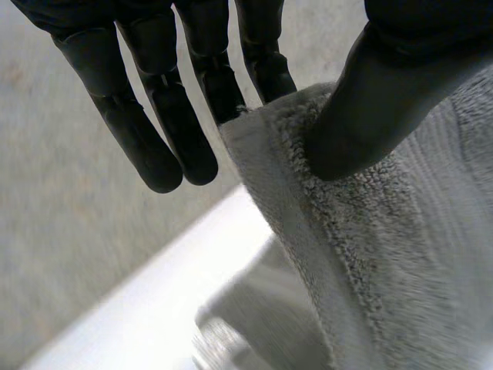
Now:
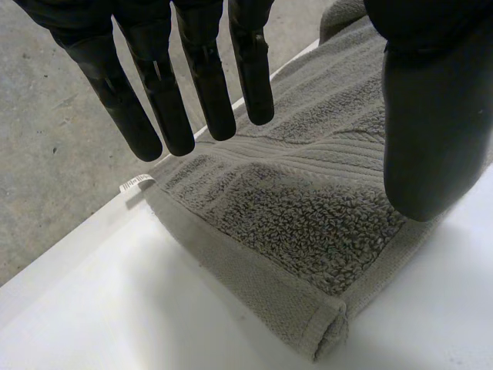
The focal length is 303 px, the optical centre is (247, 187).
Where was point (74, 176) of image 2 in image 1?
[155, 222]
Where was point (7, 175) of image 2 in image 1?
[117, 222]
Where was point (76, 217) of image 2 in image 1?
[156, 250]
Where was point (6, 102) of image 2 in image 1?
[119, 175]
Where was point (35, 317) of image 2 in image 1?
[150, 315]
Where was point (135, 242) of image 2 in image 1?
[203, 275]
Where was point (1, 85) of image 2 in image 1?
[117, 165]
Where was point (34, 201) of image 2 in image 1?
[131, 239]
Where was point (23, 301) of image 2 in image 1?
[136, 305]
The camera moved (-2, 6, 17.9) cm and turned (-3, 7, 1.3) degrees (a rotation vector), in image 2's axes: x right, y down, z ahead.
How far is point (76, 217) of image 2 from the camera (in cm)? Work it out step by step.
In image 1: (156, 250)
Lens distortion: small
Corrected for the turn = (156, 250) rotated by (3, -7, -1.3) degrees = (116, 239)
Disparity in x = 116 − 76 = 40 px
Pixels from centre = 116 − 247 = -131 px
Depth = (focal length × move right − pixels from centre × move ahead) / disparity = (303 × (-2) − (-131) × 17.9) / 40 = (-606 − (-2344.9)) / 40 = 1738.9 / 40 = 43.5 cm
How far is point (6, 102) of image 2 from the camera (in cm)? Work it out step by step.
In image 1: (119, 175)
Lens distortion: small
Corrected for the turn = (119, 175) rotated by (3, -7, -1.3) degrees = (72, 161)
Disparity in x = 72 − 6 = 66 px
Pixels from centre = 72 − 247 = -175 px
Depth = (focal length × move right − pixels from centre × move ahead) / disparity = (303 × (-2) − (-175) × 17.9) / 66 = (-606 − (-3132.5)) / 66 = 2526.5 / 66 = 38.3 cm
